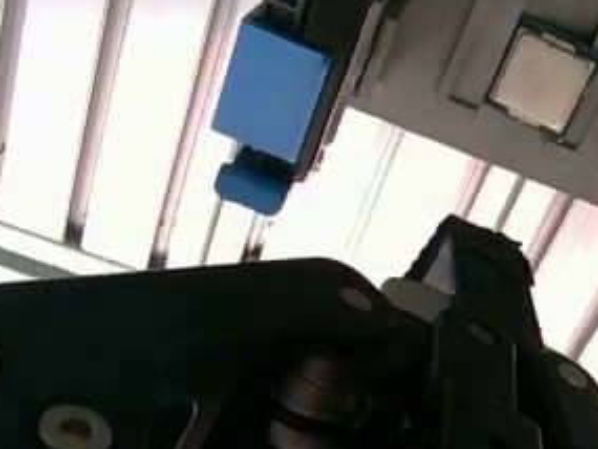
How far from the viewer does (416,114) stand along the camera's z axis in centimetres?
34.3

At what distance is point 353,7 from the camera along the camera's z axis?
0.605 feet

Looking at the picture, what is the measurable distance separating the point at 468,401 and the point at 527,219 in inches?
11.04

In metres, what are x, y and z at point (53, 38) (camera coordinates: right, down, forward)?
(-0.098, -0.074, 0.367)

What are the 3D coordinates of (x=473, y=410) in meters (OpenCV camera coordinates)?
(0.020, 0.022, 0.094)

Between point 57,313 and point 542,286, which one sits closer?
point 57,313

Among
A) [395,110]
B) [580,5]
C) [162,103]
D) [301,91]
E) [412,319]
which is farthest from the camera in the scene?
[162,103]

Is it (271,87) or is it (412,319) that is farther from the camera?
(271,87)

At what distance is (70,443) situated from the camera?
7.4 centimetres

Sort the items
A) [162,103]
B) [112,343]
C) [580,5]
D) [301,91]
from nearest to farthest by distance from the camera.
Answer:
[112,343] → [301,91] → [580,5] → [162,103]

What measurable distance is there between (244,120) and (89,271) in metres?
0.253

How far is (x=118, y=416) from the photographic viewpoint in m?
0.079

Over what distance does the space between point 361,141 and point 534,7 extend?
8.9 centimetres

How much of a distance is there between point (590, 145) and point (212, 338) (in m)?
0.270

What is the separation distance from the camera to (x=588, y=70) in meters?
0.312

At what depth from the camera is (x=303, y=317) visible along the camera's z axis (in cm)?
10.5

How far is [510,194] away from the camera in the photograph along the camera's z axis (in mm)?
359

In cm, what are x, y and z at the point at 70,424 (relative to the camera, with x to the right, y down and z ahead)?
(-2.0, 1.8, 7.6)

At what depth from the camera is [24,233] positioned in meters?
0.409

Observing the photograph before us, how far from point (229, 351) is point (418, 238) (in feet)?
0.940

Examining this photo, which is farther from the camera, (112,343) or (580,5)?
(580,5)

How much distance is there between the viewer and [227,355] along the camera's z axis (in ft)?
0.315

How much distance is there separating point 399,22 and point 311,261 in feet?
0.752
